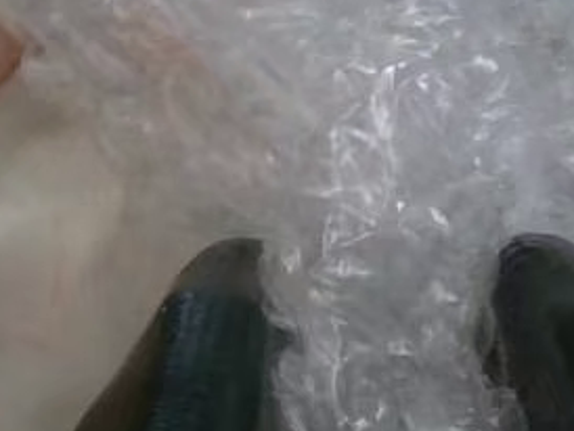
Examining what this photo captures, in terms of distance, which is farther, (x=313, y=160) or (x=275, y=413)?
(x=313, y=160)

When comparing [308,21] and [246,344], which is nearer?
[246,344]

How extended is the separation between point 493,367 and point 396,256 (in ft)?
0.05

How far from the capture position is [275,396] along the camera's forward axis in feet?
0.24

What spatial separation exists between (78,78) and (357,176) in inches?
1.52

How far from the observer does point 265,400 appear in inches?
2.67

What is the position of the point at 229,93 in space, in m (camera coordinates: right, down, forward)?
(-0.006, -0.014, 0.095)

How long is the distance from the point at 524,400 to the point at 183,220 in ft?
0.16

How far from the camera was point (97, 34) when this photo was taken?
10.2 centimetres

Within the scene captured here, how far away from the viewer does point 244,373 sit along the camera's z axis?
0.218 ft

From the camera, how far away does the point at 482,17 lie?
99mm

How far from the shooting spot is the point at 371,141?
0.09 meters

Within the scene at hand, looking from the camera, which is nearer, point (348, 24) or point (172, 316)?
point (172, 316)

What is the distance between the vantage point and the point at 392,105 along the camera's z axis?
91 mm

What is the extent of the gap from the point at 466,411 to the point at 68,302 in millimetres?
67

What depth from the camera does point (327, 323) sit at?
0.270 feet

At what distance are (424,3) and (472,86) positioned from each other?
11 mm

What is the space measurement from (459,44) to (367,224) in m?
0.03

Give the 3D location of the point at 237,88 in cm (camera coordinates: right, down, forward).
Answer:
(-0.5, -1.4, 9.5)

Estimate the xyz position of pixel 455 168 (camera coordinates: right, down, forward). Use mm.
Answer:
(18, -5, 91)

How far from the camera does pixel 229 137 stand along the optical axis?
0.10 meters
